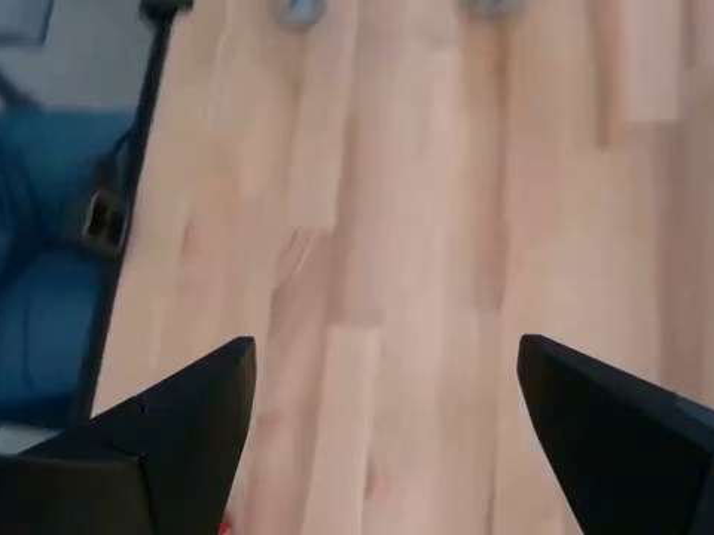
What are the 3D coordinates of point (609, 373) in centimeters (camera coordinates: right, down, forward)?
(4.3, 1.8, 8.4)

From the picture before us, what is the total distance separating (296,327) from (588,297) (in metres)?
0.227

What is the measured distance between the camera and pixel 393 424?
0.365 meters

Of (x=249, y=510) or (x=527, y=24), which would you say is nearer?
(x=249, y=510)

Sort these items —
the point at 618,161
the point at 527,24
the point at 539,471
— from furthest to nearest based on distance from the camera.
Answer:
the point at 527,24 > the point at 618,161 > the point at 539,471

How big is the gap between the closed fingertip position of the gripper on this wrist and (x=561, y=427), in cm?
3.7

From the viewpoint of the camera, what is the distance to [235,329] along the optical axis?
403 millimetres

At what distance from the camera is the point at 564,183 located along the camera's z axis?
0.390 meters

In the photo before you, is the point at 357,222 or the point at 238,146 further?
the point at 238,146

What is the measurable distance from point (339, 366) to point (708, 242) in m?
0.293

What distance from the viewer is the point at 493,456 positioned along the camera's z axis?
0.350m

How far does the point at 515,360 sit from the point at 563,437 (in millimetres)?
288

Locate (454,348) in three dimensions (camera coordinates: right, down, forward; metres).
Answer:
(0.074, 0.062, 0.372)

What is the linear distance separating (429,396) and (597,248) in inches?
6.75

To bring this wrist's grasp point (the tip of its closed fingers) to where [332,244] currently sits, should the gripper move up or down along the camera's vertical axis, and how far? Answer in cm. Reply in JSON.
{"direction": "up", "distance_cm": 3.8}

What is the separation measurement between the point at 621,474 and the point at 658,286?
34.1 cm

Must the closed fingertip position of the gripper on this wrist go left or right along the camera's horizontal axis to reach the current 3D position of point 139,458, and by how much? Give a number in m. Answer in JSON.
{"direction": "left", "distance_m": 0.035}

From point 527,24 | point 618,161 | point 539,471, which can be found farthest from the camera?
point 527,24

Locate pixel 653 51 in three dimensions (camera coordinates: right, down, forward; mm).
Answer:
(247, -180, 405)

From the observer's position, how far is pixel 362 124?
1.416 ft

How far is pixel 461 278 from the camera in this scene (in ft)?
1.261

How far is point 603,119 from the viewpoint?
39.8 cm

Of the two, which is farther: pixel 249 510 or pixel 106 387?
pixel 106 387

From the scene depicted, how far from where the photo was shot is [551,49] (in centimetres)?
42.1

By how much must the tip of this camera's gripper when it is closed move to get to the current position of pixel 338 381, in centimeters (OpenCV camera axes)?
(-2.3, 7.0, 27.0)

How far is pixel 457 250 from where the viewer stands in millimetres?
390

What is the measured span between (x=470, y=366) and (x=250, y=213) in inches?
8.91
